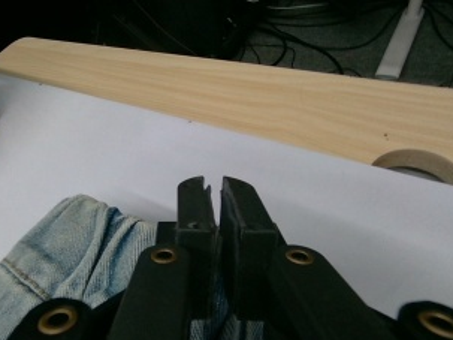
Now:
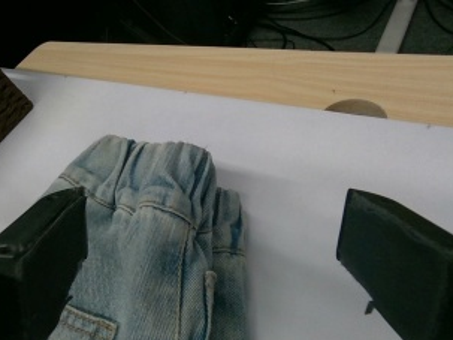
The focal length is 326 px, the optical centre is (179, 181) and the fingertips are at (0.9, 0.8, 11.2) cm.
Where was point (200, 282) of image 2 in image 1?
out of view
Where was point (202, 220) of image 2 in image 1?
out of view
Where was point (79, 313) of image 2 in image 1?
out of view
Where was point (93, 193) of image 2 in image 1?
[49, 295]
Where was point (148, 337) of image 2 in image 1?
out of view
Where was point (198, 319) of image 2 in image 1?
out of view
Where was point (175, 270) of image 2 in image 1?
out of view
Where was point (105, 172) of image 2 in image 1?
[70, 259]
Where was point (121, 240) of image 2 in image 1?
out of view
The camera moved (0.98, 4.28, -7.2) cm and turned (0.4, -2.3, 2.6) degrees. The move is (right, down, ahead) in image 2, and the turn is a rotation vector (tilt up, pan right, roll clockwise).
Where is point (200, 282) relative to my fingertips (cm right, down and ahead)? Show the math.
Match in image 1: out of view, so can't triangulate
Depth by eye ≈ 15.2 cm
Right of the camera = (x − centre x) × depth ÷ focal length = (200 − 179) × 15.2 ÷ 326 = 1.0 cm
Down from the camera = (y − centre y) × depth ÷ focal length = (282 − 181) × 15.2 ÷ 326 = 4.7 cm
Offset = (right, down, depth) − fingertips = (1.0, 4.7, 15.2) − (0.9, 0.8, 11.2) = (0.1, 3.9, 4.0) cm
Is that point where the fingertips would close? no
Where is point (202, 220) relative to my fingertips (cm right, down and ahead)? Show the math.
Match in image 1: out of view, so can't triangulate
Depth by eye ≈ 17.6 cm
Right of the camera = (x − centre x) × depth ÷ focal length = (202 − 179) × 17.6 ÷ 326 = 1.2 cm
Down from the camera = (y − centre y) × depth ÷ focal length = (220 − 181) × 17.6 ÷ 326 = 2.1 cm
Offset = (right, down, depth) − fingertips = (1.2, 2.1, 17.6) − (0.9, 0.8, 11.2) = (0.3, 1.3, 6.4) cm
Is that point where the fingertips would close? no
